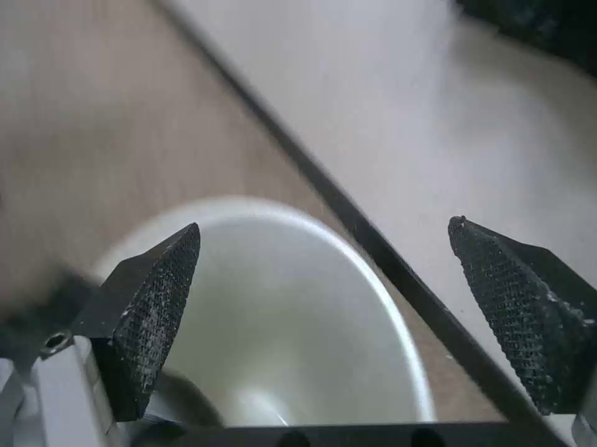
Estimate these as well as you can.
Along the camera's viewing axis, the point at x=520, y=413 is 48.6 centimetres out.
